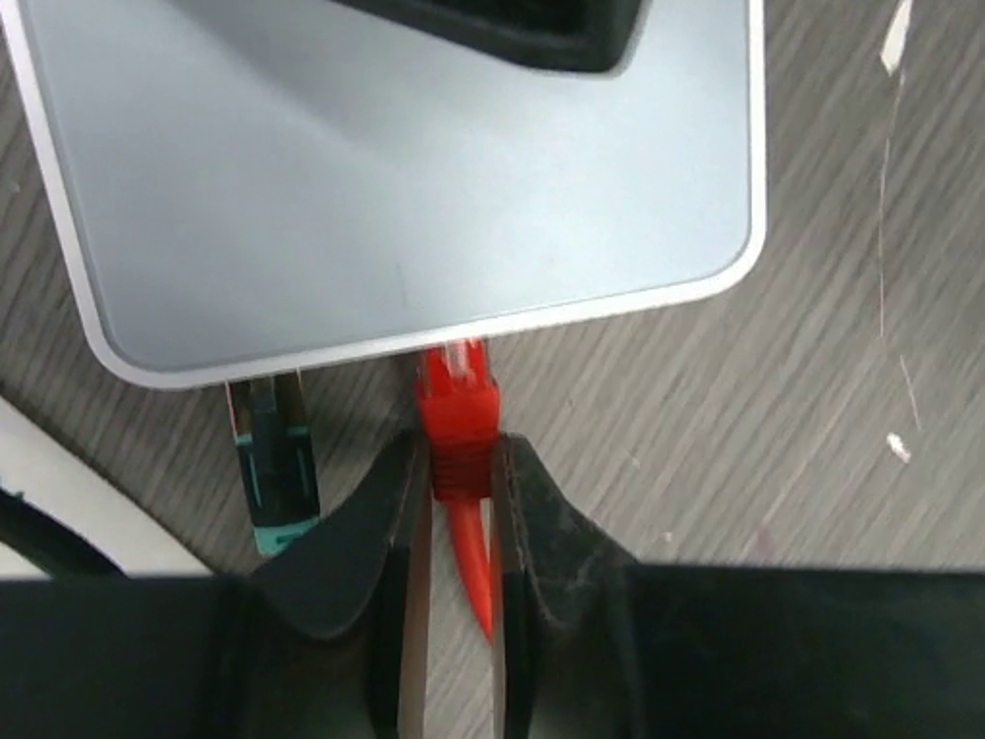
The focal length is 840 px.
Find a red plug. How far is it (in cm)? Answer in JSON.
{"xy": [455, 402], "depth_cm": 13.8}
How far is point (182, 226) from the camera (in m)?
0.120
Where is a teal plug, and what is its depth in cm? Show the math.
Pixel: (274, 454)
Edge pixels: (242, 471), (312, 458)
Span in the image = sqrt((312 - 242)**2 + (471 - 458)**2) = 71 px
Physical span ~ 1.2 cm
Distance from the camera = focal length * physical span / span in the image = 840 * 1.2 / 71 = 14.2 cm
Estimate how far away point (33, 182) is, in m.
0.129
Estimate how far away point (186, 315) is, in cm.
12.6
